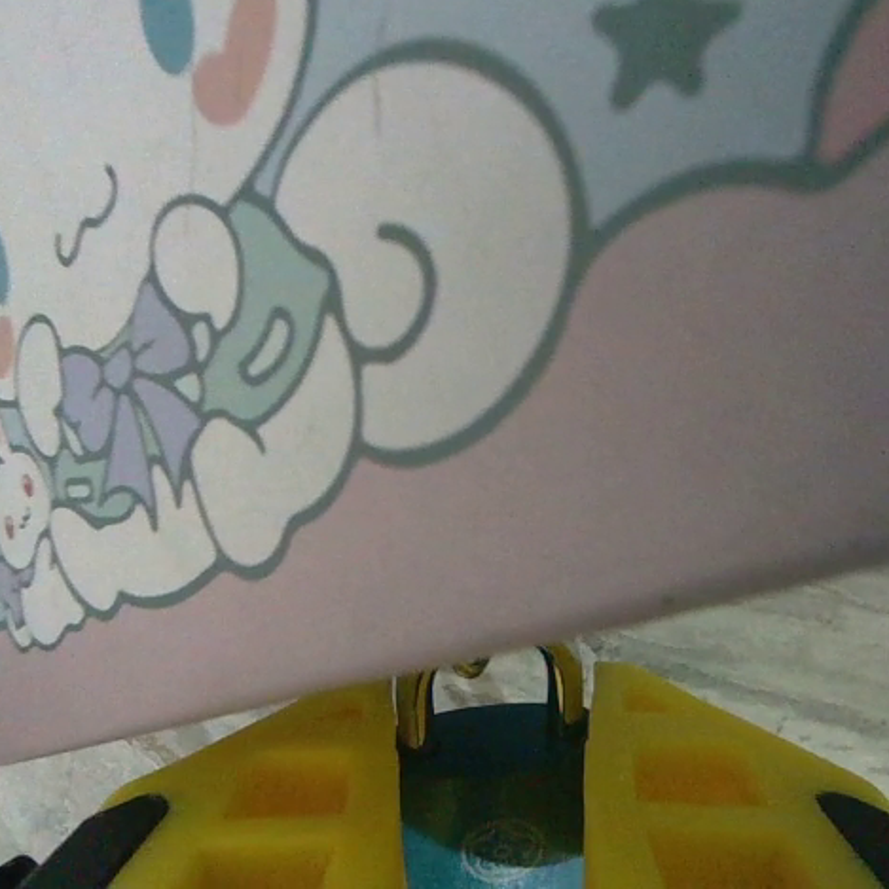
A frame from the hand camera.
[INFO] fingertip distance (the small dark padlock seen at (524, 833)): 1.9 cm
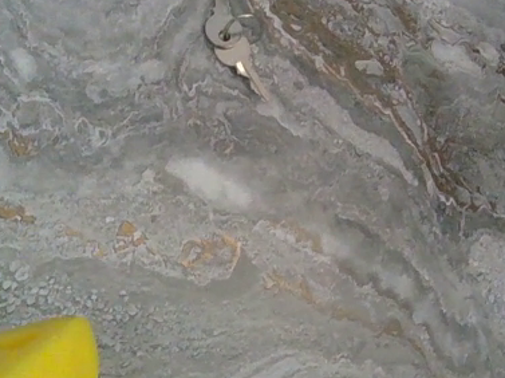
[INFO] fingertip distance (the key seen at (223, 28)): 14.0 cm
